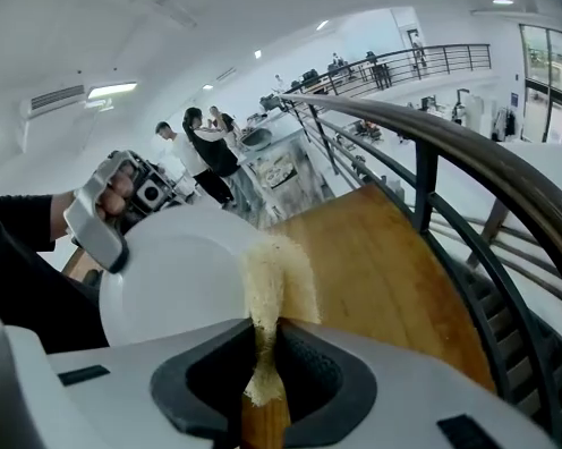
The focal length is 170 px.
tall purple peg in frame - nope
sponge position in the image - (x=275, y=279)
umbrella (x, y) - no umbrella in this image
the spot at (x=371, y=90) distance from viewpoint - 3.78 metres
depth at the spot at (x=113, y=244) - 0.09 metres
